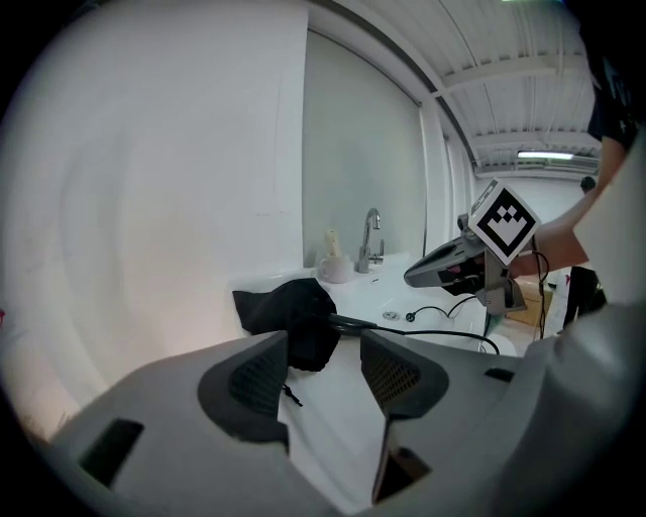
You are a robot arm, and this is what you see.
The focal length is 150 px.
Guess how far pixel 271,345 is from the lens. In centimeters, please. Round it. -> 7cm.
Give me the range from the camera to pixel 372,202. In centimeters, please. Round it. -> 89cm.
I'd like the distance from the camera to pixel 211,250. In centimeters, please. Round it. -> 36cm.
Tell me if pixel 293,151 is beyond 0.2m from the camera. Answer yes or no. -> Yes.
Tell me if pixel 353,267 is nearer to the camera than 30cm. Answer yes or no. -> No.
